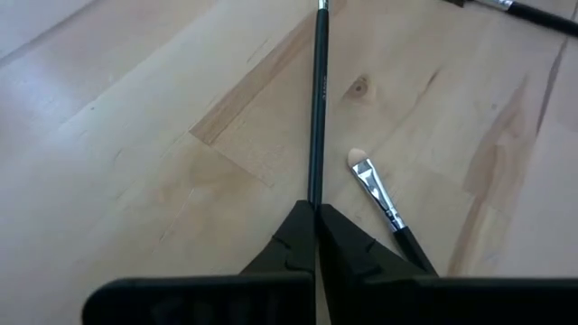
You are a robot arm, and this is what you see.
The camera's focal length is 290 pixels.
Query: Now find how far point (183,89) is from point (321,228). (Unit: m) No need to be exact.
Result: about 0.07m
Query: From where this photo was taken, how far away is point (321,228) (m)? No need to be exact.
Result: about 0.09m
Query: What distance is there between point (313,136) and point (409,107) (m)? No need to be exact.
Result: about 0.04m
Query: Tell me the distance from the viewpoint to point (100,152). (Unit: m) No need to be exact.
Result: about 0.09m
Query: Please tell me the depth of point (409,107) as seen from the camera. (Unit: m) No need to be exact.
Result: about 0.11m
Query: distance from camera to point (183,89) (m)? No need to be exact.
Result: about 0.10m
Query: How far does the camera sit from point (199,83) (m)? No need to be exact.
Result: about 0.11m
Query: Calculate the distance from point (100,152) to point (159,177). (Unit: m) No need to be exact.
Result: about 0.02m
